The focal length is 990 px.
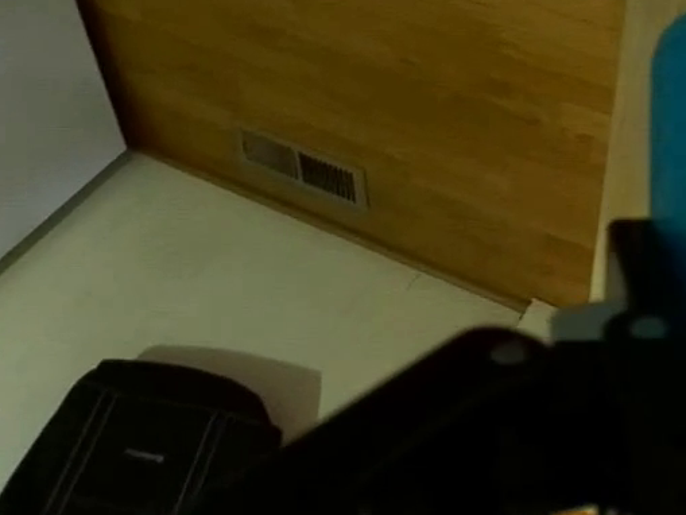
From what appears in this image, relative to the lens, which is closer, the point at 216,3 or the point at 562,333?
the point at 562,333

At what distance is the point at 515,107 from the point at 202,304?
84.7cm

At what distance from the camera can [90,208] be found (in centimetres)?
235.1

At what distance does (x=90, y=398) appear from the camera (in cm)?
190.9

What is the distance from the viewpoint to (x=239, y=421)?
5.974 ft

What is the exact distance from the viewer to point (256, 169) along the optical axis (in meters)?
2.233

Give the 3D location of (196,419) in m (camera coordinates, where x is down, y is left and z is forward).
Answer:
(0.284, 0.252, 1.836)

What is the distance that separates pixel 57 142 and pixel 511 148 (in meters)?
1.052

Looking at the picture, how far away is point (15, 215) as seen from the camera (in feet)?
7.326

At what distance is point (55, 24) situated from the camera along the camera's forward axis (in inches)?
81.99

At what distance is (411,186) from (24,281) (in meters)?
0.869

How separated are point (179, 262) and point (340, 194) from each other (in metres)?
0.386

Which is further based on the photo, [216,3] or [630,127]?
[216,3]

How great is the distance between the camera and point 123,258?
224.6 cm

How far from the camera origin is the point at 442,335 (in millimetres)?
2023

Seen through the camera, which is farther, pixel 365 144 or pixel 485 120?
pixel 365 144

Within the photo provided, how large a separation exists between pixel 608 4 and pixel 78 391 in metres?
1.182

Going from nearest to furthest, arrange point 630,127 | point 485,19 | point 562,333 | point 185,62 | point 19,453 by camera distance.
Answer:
point 562,333, point 630,127, point 485,19, point 19,453, point 185,62

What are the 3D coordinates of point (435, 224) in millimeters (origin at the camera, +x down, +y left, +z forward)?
(-67, -190, 1998)

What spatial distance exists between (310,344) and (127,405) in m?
0.369

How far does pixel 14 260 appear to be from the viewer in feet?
7.451

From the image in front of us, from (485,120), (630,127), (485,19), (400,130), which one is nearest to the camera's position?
(630,127)

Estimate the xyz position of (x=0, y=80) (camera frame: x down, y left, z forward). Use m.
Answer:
(-0.351, 0.659, 2.031)
